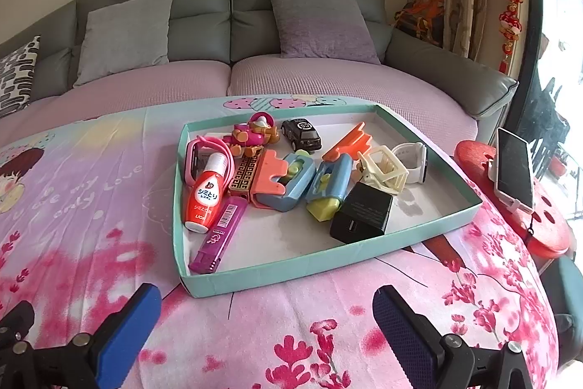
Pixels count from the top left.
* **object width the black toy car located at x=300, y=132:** 3 centimeters
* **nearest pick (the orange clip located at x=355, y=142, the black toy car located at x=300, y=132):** The orange clip
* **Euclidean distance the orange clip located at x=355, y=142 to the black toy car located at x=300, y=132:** 7 centimeters
